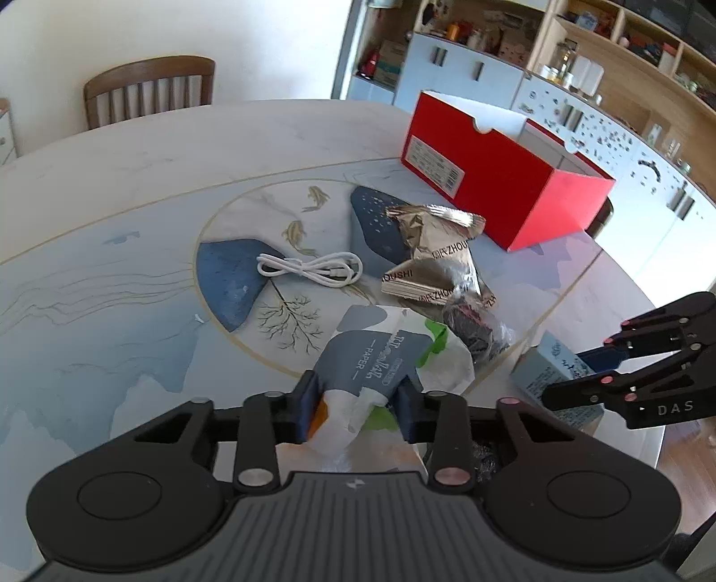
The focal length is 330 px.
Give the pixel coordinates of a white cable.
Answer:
(309, 269)

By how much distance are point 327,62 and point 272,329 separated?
4.520 ft

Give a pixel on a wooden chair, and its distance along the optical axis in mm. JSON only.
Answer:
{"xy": [148, 90], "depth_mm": 798}

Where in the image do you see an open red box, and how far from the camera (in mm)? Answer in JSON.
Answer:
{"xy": [506, 179], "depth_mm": 311}

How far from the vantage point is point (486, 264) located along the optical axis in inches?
12.36

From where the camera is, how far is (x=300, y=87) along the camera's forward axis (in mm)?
1173

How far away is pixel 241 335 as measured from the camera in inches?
8.00

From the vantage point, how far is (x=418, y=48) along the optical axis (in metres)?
2.023

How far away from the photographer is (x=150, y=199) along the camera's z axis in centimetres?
27.8

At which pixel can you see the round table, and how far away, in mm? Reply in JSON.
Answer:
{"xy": [112, 287], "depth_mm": 202}

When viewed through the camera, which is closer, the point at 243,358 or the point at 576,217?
the point at 243,358

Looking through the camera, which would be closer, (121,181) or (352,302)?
(352,302)

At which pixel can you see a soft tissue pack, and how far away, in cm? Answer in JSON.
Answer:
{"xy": [372, 358], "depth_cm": 13.0}

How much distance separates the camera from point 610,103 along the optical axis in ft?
4.518

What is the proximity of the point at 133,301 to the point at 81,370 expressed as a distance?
64mm

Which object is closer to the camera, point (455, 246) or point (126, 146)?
point (455, 246)

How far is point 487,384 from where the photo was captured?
21.5 cm

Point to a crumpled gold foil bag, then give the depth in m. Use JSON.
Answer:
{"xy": [430, 251], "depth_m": 0.242}

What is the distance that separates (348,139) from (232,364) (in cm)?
39.7

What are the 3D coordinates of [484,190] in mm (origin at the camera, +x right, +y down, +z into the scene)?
(146, -120, 340)

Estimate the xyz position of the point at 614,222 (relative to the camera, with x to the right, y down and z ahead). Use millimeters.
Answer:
(1529, -450, 1487)

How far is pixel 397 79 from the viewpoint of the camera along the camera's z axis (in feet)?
7.647

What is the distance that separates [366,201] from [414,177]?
11.0 centimetres
